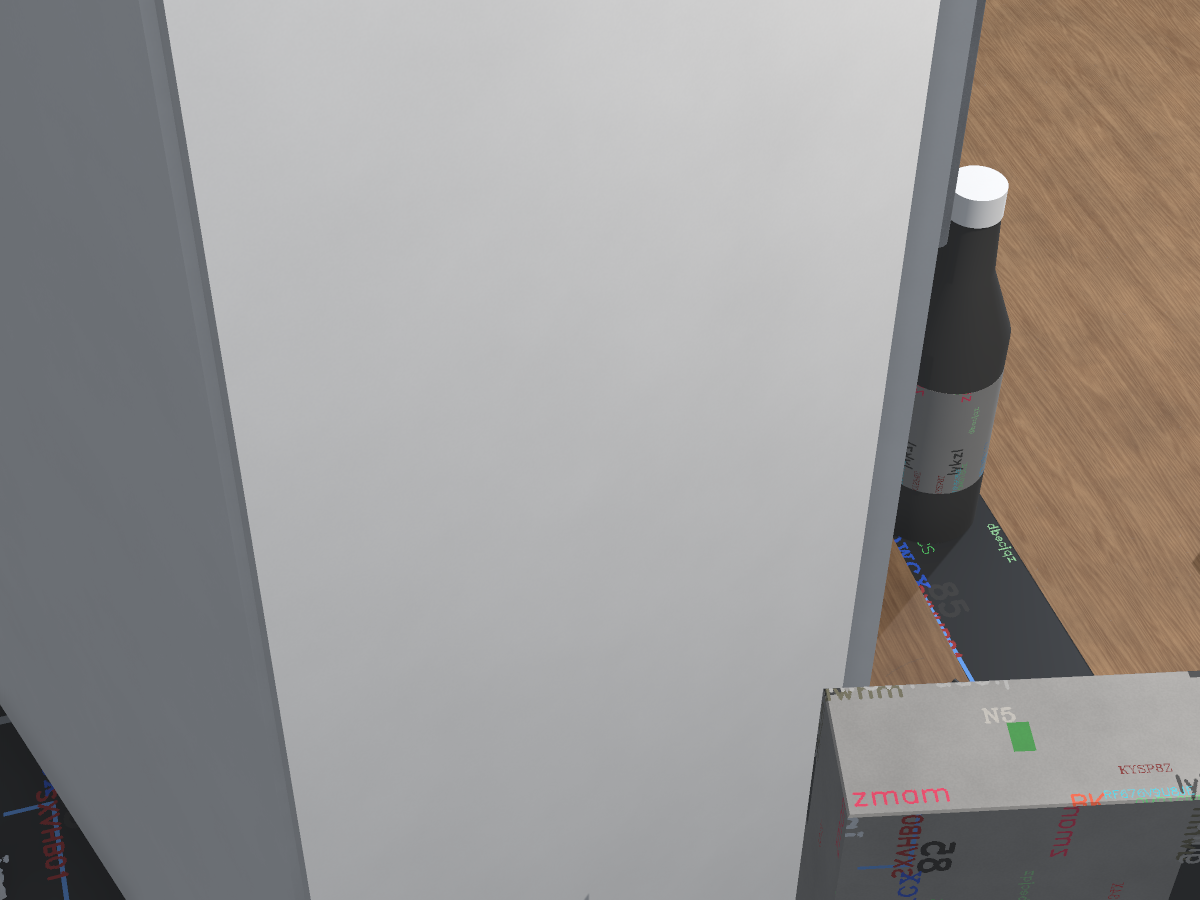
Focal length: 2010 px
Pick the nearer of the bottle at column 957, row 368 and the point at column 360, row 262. The point at column 360, row 262, I think.
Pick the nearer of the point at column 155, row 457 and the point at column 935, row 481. The point at column 155, row 457, I think.
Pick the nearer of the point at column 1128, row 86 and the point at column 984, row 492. The point at column 984, row 492, I think.
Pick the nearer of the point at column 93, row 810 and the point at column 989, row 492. The point at column 93, row 810, I think.
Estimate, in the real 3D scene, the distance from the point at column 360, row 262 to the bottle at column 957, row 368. That's roughly 60.5 cm.
